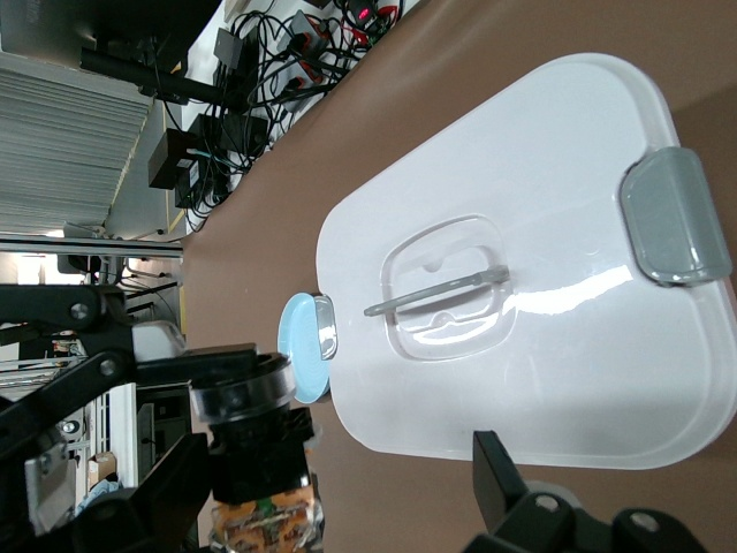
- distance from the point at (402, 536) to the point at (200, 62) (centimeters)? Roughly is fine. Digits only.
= 125
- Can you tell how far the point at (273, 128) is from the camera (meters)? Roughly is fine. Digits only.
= 0.91
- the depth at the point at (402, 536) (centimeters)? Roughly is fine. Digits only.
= 57
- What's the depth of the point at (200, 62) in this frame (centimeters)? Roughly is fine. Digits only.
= 123
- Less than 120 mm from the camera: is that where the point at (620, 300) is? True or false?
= False
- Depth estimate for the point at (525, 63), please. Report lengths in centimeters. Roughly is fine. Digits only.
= 44
